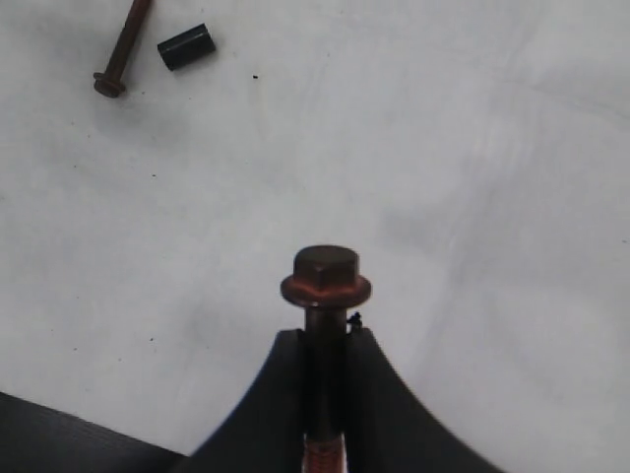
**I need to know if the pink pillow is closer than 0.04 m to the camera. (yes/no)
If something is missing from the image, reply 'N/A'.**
N/A

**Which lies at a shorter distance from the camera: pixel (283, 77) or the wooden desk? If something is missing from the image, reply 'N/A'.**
N/A

**Locate the held bolt and estimate the distance from the camera (meters). If something is missing from the image, reply 'N/A'.**
(327, 276), 0.10 m

**Depth to pixel (153, 260), please. [meters] Round it.**
0.32 m

